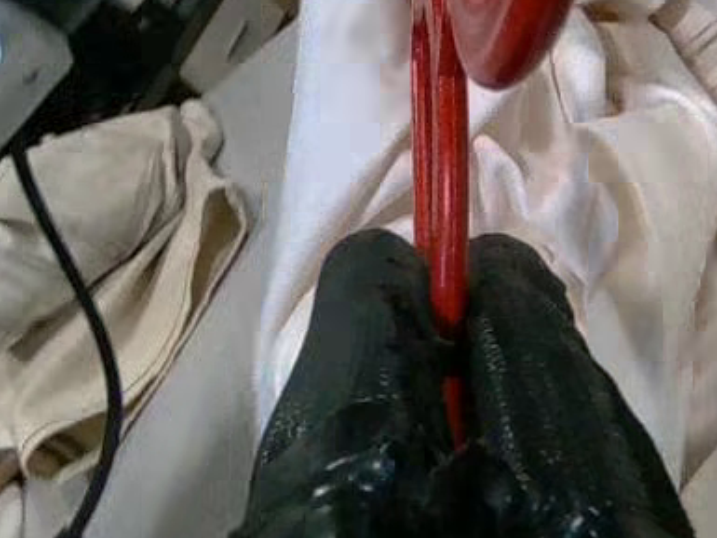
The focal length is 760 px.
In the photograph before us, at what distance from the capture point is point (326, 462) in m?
0.061

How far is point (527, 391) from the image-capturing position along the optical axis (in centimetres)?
6.7

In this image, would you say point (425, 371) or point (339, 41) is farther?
point (339, 41)

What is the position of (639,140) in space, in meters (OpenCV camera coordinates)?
(0.077, -0.035, 0.200)

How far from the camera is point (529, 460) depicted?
0.205 ft

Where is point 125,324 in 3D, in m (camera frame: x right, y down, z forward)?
(-0.184, 0.044, 0.599)

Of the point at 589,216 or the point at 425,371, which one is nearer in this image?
the point at 425,371

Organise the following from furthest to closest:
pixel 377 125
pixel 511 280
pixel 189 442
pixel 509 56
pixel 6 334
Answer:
pixel 6 334
pixel 189 442
pixel 377 125
pixel 511 280
pixel 509 56

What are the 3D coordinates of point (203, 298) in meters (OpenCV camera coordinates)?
(-0.108, 0.021, 0.528)

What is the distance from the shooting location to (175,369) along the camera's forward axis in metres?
0.503

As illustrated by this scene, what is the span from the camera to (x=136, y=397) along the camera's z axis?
51.3 centimetres

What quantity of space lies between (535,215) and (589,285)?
0.084ft

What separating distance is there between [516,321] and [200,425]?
14.54 inches

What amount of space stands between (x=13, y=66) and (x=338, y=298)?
16.3 centimetres

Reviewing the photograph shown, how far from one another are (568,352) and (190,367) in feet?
1.431

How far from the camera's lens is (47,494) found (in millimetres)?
541

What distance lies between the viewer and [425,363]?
0.233 ft

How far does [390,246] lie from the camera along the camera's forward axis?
3.40 inches

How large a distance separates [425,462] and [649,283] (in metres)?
0.124

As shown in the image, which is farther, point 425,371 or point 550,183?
point 550,183

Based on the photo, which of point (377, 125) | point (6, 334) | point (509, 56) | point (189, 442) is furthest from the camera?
point (6, 334)

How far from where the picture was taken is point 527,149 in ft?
0.710

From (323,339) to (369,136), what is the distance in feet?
0.356
